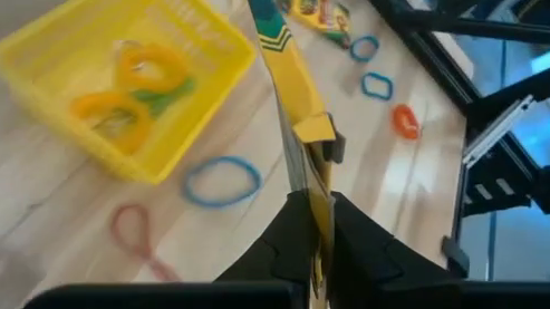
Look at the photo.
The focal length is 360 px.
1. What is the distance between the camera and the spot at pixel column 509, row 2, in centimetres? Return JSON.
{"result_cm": 28.0}
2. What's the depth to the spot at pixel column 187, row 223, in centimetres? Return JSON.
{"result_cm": 28.4}
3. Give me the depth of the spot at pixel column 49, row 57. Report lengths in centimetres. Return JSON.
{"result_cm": 24.3}
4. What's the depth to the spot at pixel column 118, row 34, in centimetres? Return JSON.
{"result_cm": 29.9}
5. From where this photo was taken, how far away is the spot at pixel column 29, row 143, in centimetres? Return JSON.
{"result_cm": 23.9}
